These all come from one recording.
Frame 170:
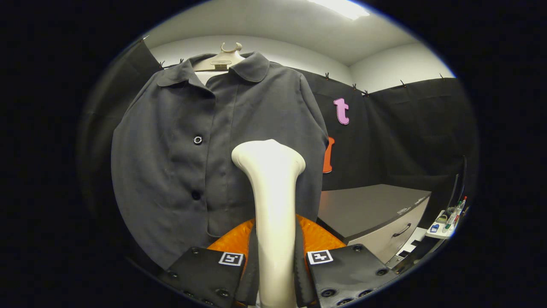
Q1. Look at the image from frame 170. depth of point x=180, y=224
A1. around 168 mm

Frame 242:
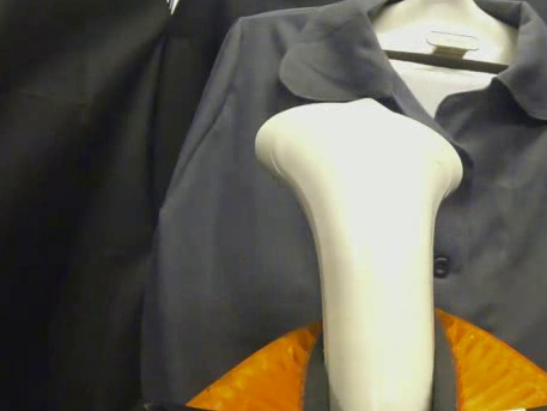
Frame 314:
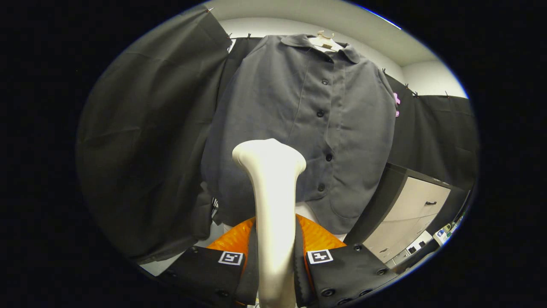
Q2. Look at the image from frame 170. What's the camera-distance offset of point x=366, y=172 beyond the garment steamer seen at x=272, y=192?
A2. around 1067 mm

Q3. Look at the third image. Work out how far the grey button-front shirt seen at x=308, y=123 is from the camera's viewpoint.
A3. around 281 mm

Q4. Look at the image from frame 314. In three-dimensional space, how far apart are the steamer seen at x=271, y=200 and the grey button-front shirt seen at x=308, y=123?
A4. around 219 mm

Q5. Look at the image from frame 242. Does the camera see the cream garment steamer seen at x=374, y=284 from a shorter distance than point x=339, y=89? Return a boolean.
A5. true

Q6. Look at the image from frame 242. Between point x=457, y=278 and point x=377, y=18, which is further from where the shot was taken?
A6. point x=377, y=18

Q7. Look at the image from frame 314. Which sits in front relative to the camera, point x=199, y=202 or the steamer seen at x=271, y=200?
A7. the steamer seen at x=271, y=200

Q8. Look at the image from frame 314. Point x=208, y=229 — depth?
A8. around 928 mm

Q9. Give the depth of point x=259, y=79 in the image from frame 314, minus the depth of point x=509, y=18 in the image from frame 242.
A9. -39 mm

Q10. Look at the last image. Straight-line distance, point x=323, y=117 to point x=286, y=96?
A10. around 93 mm

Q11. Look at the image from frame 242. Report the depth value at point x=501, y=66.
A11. around 282 mm

